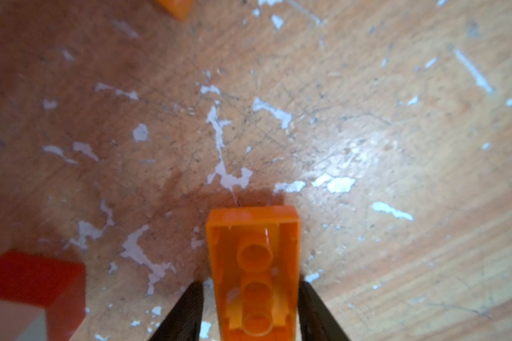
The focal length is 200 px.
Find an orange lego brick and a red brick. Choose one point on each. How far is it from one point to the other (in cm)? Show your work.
Orange lego brick: pixel (254, 277), depth ~ 7.6 cm
Red brick: pixel (25, 284), depth ~ 7.5 cm
Gap in the image plane ~ 8.5 cm
Depth gap = 7.6 - 7.5 = 0.1 cm
Straight-line distance = sqrt(gap in the image plane**2 + depth gap**2) = sqrt(8.5**2 + 0.1**2) = 8.5 cm
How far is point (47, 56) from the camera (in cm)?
6.1
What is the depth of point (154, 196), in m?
0.077
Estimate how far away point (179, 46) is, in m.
0.061
